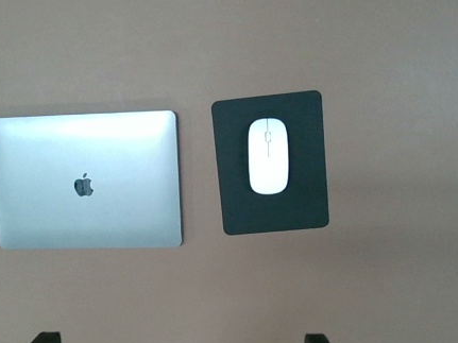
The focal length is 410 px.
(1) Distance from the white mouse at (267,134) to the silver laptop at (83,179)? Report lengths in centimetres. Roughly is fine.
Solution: Close to 29 centimetres.
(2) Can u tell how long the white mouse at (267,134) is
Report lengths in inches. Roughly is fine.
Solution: Around 4 inches, longest side.
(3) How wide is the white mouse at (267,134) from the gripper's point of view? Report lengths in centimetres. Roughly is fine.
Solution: roughly 6 centimetres
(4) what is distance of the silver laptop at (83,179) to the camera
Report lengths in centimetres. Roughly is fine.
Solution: Approximately 65 centimetres.
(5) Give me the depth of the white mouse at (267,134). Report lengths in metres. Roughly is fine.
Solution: Maybe 0.60 metres.
